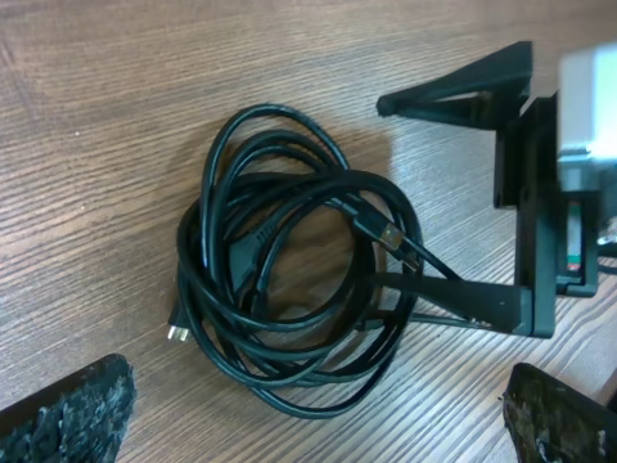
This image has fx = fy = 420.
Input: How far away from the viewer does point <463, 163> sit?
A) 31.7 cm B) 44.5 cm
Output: A
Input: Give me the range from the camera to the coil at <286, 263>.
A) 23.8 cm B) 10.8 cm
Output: A
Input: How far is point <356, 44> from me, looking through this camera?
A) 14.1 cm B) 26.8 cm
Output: B
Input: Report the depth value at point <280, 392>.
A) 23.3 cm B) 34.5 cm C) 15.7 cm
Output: A
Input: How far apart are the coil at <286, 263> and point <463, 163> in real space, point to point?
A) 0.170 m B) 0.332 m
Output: A
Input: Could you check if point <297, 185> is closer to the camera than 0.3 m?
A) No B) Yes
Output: B
